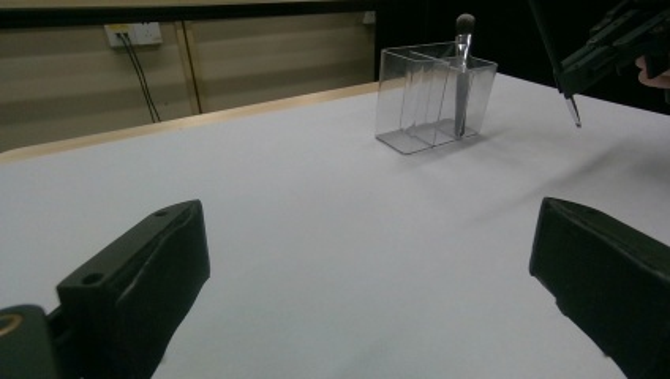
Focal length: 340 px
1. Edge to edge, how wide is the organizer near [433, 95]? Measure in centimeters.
Around 13.3 cm
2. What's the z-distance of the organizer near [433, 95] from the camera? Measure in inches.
Around 13.8 in
